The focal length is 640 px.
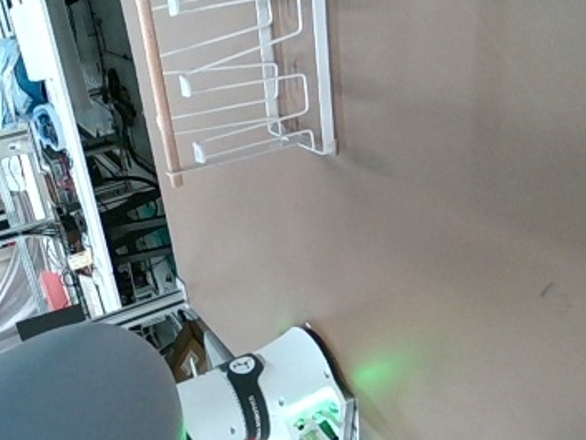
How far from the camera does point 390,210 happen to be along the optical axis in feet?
2.30

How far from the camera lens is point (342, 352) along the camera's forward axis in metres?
0.90

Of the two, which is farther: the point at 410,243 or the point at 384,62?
the point at 410,243

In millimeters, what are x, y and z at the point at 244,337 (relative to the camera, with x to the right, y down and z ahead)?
(-96, 235, 1264)

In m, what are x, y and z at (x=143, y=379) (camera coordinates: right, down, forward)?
(-0.039, 0.041, 0.161)

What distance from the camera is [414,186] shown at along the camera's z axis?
65.7 centimetres

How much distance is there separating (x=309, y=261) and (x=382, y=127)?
0.931ft

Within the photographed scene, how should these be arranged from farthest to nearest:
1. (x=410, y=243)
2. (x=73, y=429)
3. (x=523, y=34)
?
1. (x=410, y=243)
2. (x=523, y=34)
3. (x=73, y=429)

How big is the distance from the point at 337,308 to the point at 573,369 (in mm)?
375

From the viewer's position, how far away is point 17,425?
4.46 inches

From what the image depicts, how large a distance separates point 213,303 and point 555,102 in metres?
1.00

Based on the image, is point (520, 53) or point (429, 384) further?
point (429, 384)

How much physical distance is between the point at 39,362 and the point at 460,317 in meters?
0.56

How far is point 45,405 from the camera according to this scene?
124mm

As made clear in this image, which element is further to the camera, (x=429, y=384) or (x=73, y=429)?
(x=429, y=384)

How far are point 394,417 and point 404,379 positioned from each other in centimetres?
7.5

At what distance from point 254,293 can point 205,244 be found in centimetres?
22.9

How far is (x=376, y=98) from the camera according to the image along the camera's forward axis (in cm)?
67.4

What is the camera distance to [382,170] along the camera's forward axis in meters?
0.69

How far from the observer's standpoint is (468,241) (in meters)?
0.61

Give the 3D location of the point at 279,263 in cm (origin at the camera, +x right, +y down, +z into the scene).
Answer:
(-2.2, 6.8, 100.3)

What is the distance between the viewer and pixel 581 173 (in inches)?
19.11

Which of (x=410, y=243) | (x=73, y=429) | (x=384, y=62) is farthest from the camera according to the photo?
(x=410, y=243)
